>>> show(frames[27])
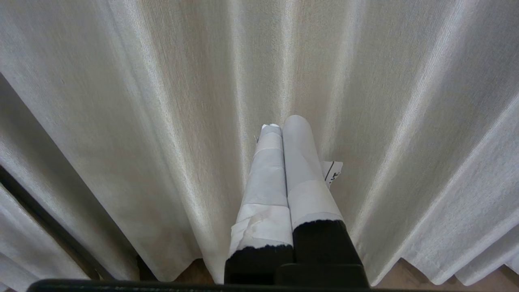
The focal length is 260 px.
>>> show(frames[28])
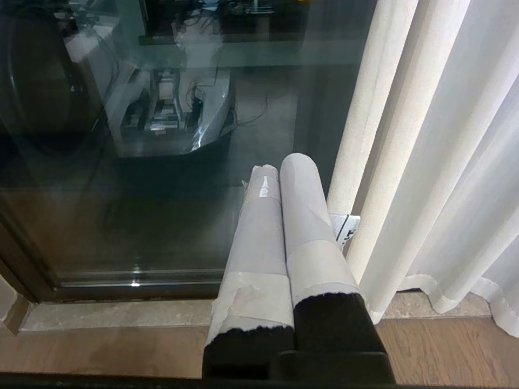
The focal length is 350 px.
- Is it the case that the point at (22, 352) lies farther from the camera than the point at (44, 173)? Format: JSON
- {"result": true}
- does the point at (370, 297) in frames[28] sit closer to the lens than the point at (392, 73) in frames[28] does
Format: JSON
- {"result": false}
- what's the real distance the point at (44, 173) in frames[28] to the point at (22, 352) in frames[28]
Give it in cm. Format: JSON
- {"result_cm": 53.7}
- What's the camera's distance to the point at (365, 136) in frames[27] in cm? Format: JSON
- {"result_cm": 41.5}
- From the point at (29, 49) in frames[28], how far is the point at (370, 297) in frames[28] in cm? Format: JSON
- {"result_cm": 86.4}
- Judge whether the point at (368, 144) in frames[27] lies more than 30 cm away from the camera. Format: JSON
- {"result": true}
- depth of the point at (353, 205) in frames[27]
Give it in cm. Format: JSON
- {"result_cm": 51.7}
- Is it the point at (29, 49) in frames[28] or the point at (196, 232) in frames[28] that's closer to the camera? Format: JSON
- {"result": "point at (29, 49) in frames[28]"}
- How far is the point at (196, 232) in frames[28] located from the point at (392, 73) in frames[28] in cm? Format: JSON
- {"result_cm": 60.0}
